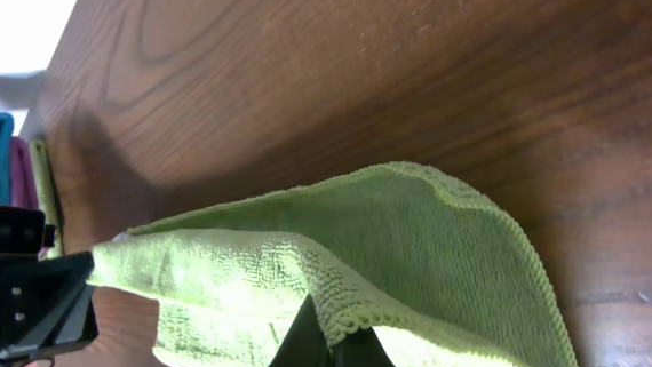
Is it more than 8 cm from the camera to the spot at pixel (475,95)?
Yes
